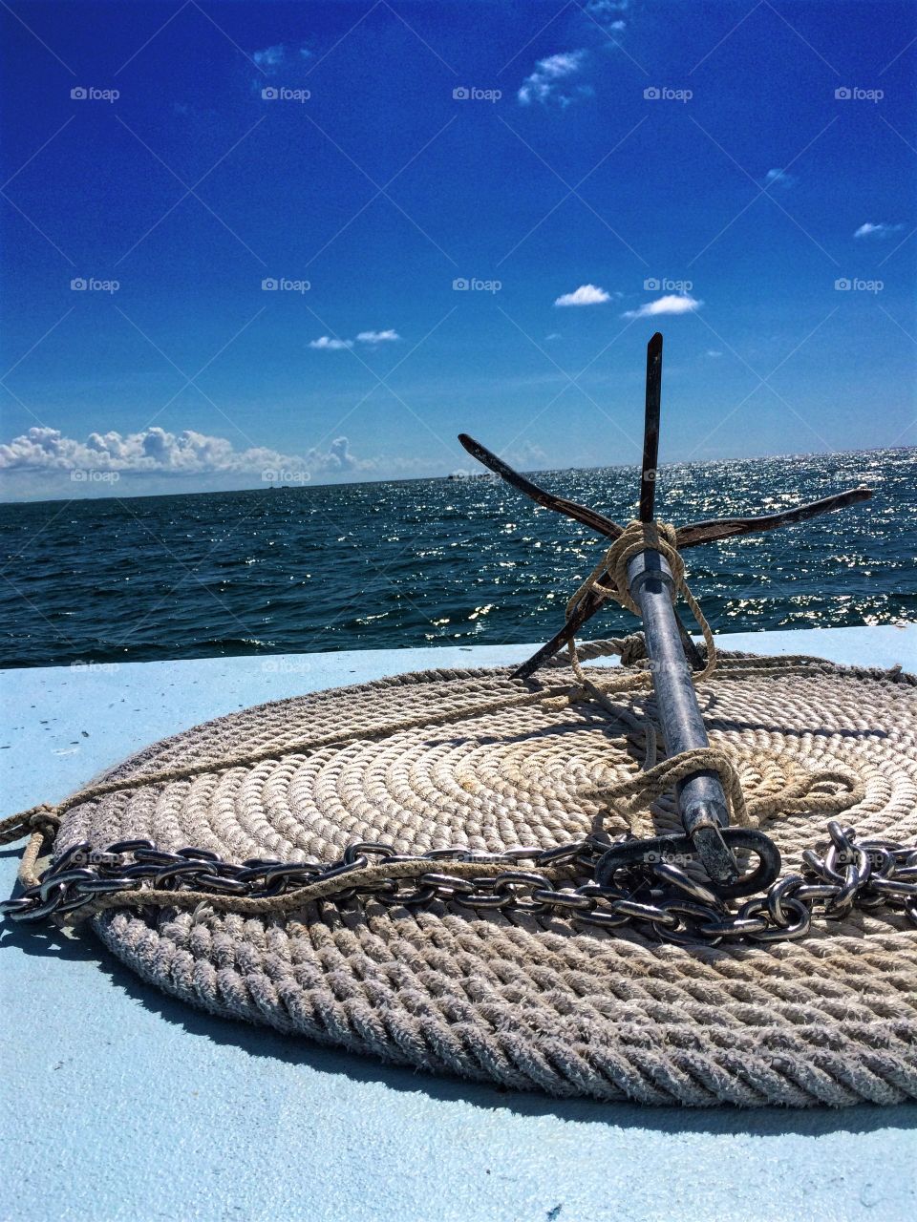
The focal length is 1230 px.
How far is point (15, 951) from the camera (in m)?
1.108
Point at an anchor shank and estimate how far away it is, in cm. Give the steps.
Pixel: (681, 711)
Edges: (642, 553), (720, 880)
Apparent span = √((720 - 642)² + (880 - 553)²) = 336 px
True span ≈ 32.8 cm
Distance from the camera = focal length × true span / apparent span = 1230 × 32.8 / 336 = 120.1 cm
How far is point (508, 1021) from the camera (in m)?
0.949
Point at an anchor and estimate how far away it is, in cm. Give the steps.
Pixel: (669, 636)
Edges: (650, 343), (723, 890)
Apparent span = √((723 - 650)² + (890 - 343)²) = 552 px
True span ≈ 60.1 cm
Distance from the camera = focal length × true span / apparent span = 1230 × 60.1 / 552 = 133.9 cm
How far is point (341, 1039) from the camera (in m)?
0.965
